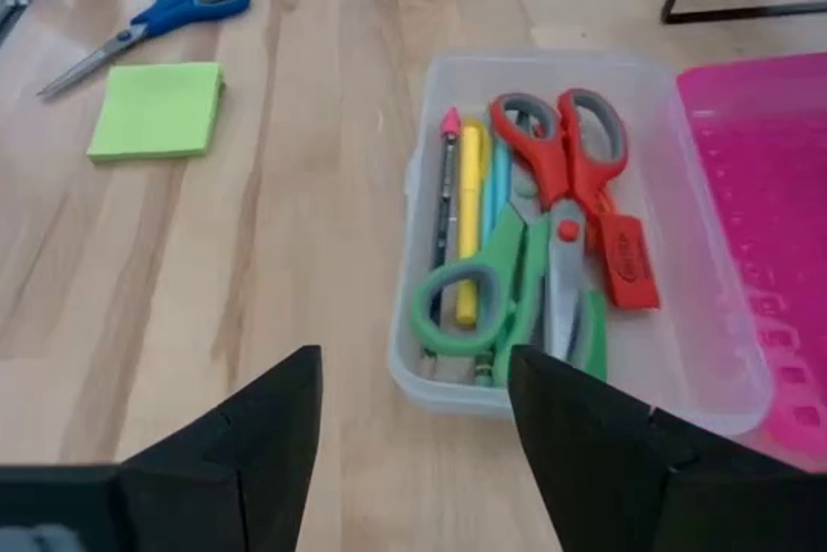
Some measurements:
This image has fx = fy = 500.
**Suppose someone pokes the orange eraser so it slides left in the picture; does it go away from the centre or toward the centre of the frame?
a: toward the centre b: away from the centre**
a

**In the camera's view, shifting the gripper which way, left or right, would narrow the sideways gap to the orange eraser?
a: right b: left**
a

